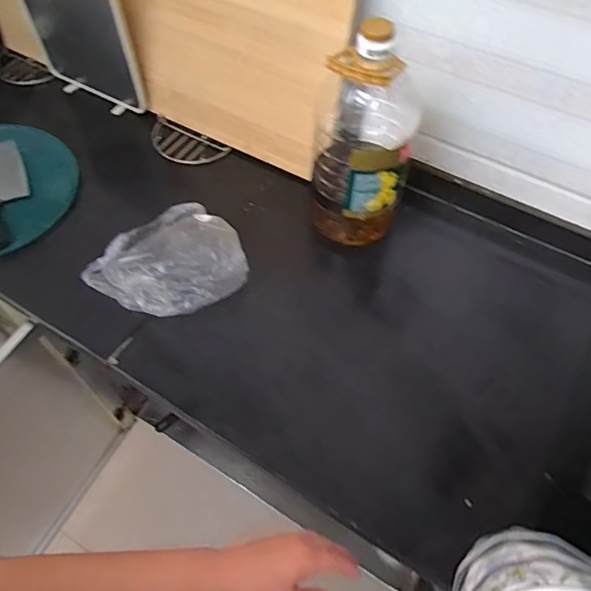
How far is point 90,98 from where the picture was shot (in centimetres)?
116.6

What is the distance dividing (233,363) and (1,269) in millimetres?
469

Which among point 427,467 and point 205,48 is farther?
point 205,48

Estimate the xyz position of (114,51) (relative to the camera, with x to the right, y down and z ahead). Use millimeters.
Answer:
(-487, -655, 1355)

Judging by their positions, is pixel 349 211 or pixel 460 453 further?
pixel 349 211

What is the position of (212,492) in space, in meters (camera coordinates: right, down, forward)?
(-0.213, 0.507, 1.298)

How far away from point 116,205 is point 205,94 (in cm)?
29.7

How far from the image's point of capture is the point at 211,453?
1.319 meters

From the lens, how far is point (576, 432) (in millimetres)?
704

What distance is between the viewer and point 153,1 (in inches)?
35.90

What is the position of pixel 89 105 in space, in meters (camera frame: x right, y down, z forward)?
(-0.481, -0.444, 1.176)

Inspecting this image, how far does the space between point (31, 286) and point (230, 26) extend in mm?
628

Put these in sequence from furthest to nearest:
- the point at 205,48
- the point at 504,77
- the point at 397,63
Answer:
the point at 205,48 → the point at 504,77 → the point at 397,63

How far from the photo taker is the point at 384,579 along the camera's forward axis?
1.175m

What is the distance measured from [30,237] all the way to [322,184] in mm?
531

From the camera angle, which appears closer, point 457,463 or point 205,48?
point 457,463

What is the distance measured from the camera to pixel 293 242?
36.11 inches

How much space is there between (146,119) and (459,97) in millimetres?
631

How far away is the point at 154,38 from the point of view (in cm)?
97.1

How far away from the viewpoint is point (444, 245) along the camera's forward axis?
91.2cm

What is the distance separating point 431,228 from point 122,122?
0.694 metres

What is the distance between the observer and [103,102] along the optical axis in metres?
1.144

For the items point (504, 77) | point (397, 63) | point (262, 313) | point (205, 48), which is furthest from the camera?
point (205, 48)
